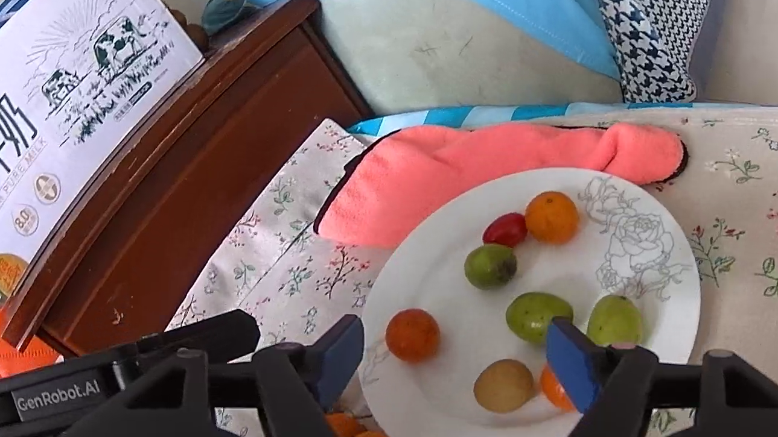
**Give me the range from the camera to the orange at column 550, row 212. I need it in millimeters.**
From the lens, the orange at column 550, row 212 is about 261 mm away.

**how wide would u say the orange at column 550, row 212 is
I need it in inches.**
From the image, the width of the orange at column 550, row 212 is estimated at 1.3 in.

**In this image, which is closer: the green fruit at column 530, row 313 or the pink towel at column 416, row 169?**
Looking at the green fruit at column 530, row 313 and the pink towel at column 416, row 169, the camera sits closer to the green fruit.

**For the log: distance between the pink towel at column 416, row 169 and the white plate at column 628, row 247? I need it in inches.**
A string stretched from the pink towel at column 416, row 169 to the white plate at column 628, row 247 would measure 7.1 in.

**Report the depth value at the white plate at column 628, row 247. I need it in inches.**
From the lens, the white plate at column 628, row 247 is about 9.6 in away.

